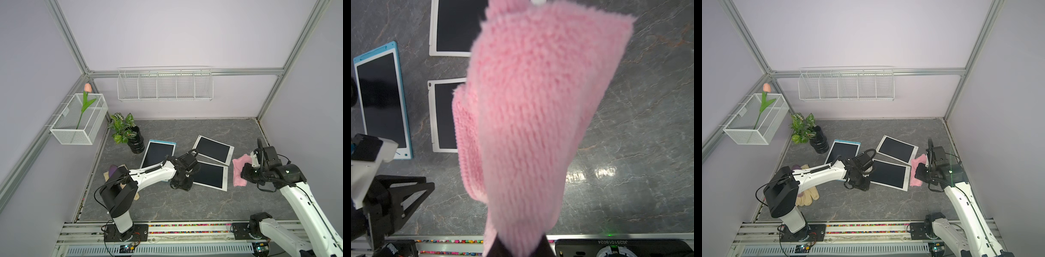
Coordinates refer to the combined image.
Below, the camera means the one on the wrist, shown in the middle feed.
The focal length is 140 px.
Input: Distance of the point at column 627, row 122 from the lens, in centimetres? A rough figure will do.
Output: Estimated at 23 centimetres.
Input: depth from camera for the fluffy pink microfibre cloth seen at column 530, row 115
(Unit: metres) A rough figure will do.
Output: 0.05 metres.
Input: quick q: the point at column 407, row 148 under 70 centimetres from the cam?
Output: yes
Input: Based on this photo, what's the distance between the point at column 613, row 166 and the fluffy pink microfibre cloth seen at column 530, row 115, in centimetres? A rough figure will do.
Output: About 24 centimetres.
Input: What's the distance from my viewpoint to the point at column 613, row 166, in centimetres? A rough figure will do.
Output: 24 centimetres or so.
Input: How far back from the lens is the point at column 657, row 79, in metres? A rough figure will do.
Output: 0.21 metres from the camera.
